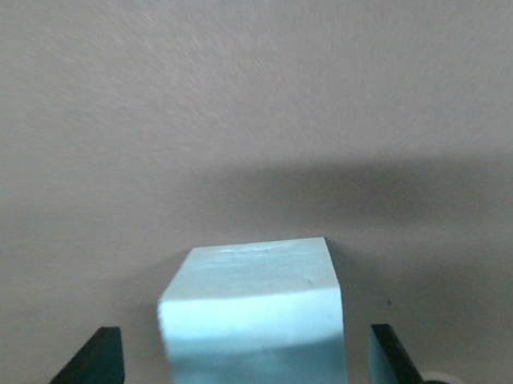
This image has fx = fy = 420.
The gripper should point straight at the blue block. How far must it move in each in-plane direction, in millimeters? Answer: 3 millimeters to the right, 24 millimeters up
